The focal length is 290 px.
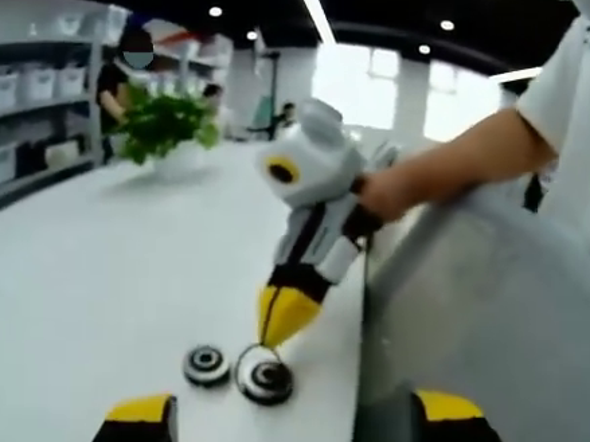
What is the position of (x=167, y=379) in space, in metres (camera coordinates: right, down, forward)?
(-0.116, 0.139, 0.210)

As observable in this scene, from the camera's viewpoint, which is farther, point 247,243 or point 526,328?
point 247,243

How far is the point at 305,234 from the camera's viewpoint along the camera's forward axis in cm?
25.4

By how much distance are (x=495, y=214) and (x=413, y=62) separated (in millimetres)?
5380

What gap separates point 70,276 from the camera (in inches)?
13.32

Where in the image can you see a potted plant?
[165,122]

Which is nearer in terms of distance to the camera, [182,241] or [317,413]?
[317,413]

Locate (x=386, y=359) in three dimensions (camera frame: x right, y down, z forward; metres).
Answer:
(0.104, 0.151, 0.280)

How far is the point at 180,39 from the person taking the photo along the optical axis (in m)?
2.997

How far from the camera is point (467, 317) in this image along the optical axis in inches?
8.54

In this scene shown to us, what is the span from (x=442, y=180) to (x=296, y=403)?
26.8cm

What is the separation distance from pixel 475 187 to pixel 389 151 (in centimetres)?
82.0

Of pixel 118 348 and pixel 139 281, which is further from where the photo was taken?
pixel 139 281

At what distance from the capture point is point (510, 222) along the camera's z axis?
0.704 feet

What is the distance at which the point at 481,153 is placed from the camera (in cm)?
26.2

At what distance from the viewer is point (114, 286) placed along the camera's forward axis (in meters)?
0.330

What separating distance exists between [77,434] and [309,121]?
0.321 meters

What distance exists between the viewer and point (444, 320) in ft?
0.801
